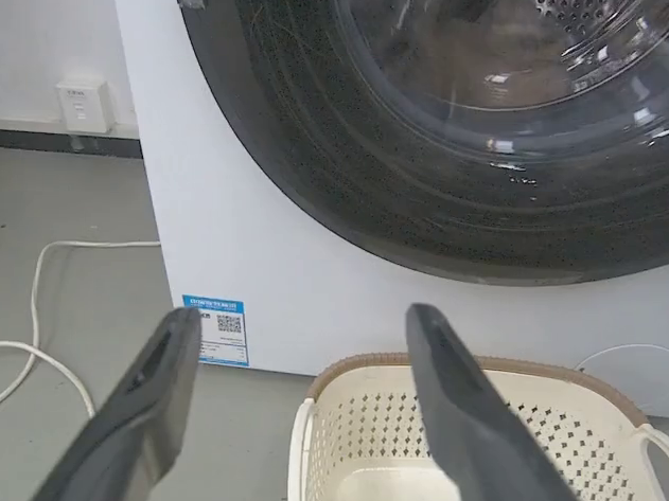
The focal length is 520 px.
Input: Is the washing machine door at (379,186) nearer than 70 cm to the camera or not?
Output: Yep
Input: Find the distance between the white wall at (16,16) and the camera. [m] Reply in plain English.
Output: From the viewpoint of this photo, the white wall at (16,16) is 0.967 m away.
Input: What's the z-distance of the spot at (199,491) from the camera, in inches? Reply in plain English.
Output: The distance from the camera to the spot at (199,491) is 20.8 in.
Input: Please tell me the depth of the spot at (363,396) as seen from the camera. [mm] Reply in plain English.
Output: The depth of the spot at (363,396) is 503 mm.
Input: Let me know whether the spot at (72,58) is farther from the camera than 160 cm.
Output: Nope
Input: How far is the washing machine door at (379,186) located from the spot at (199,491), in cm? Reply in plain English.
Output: The distance of the washing machine door at (379,186) from the spot at (199,491) is about 37.2 cm.
